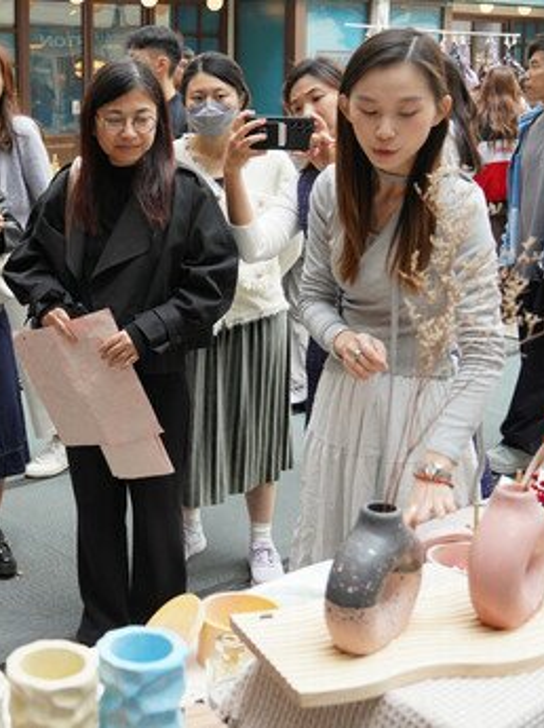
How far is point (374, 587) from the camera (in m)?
1.048
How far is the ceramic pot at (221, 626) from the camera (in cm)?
142.2
